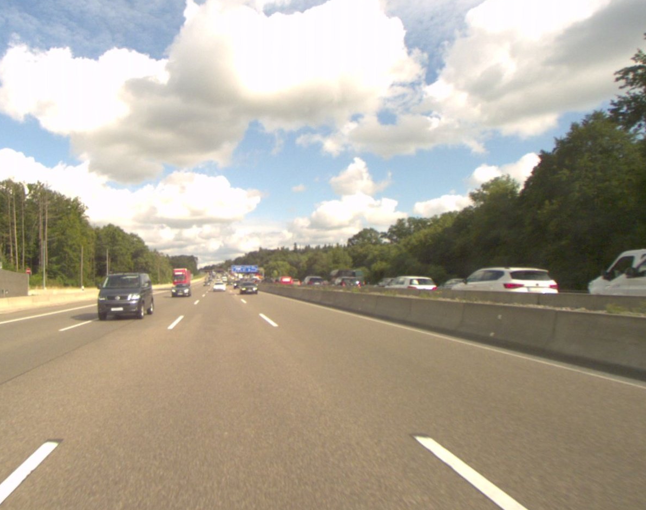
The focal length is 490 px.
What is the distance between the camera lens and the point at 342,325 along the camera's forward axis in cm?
1690

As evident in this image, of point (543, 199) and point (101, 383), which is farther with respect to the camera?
point (543, 199)

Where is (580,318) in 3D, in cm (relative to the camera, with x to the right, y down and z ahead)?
(456, 123, 1042)

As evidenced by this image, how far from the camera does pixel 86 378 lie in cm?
786

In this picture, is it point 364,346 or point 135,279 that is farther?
point 135,279

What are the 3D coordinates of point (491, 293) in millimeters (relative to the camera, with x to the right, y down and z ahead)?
(5189, 1343, 17834)

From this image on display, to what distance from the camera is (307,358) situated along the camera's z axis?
10.1 meters

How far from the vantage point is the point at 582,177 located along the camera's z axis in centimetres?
6594

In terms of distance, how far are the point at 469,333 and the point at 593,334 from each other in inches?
155

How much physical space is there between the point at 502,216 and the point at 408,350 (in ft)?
234

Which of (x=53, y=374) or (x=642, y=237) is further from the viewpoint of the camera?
(x=642, y=237)

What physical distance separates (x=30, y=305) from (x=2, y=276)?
1073cm

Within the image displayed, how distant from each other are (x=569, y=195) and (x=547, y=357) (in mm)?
62309

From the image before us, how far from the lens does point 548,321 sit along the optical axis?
34.7 feet

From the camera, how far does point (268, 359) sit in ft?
32.4

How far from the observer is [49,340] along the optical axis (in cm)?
1313

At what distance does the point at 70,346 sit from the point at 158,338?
2.66 meters

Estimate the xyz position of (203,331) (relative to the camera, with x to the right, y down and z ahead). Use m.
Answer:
(-4.00, 2.49, 15.47)

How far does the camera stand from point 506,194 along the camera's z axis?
79.3m

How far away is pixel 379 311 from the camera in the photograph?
65.7ft

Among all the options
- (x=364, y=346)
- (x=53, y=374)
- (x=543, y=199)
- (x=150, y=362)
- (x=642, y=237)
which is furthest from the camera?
(x=543, y=199)

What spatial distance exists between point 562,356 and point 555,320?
0.80 metres

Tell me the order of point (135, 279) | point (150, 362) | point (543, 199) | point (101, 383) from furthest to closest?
point (543, 199)
point (135, 279)
point (150, 362)
point (101, 383)
